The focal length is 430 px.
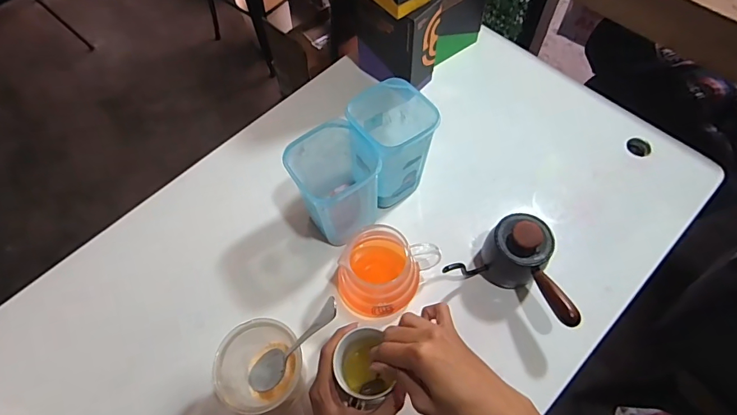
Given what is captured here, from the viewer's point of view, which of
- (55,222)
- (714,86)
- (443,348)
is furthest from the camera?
(55,222)

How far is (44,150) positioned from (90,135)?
0.556ft

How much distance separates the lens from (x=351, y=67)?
733 mm

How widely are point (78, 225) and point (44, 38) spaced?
80.7 centimetres

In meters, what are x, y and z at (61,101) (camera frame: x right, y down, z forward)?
(-1.270, -0.437, 1.771)

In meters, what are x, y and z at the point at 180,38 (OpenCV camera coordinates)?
(-0.856, -0.767, 1.948)

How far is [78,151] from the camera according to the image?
173.1cm

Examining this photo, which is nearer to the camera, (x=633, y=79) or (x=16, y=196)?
(x=633, y=79)

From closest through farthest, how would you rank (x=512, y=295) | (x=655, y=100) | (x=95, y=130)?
(x=512, y=295), (x=655, y=100), (x=95, y=130)

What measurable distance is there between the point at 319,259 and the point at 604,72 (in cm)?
74.1

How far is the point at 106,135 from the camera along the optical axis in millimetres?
1775

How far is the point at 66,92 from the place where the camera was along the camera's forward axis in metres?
1.785

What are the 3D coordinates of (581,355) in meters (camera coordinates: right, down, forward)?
(0.252, 0.175, 0.505)

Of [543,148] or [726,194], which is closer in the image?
[543,148]

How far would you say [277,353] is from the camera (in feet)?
1.594

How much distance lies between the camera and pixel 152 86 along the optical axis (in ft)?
6.151

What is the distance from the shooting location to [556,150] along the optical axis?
25.24 inches

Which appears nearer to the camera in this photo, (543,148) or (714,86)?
(543,148)

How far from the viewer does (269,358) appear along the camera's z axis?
0.489m

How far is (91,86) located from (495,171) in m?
1.858

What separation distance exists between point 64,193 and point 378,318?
5.431 feet

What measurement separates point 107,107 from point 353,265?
1.728m

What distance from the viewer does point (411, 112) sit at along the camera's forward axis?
56.2 cm
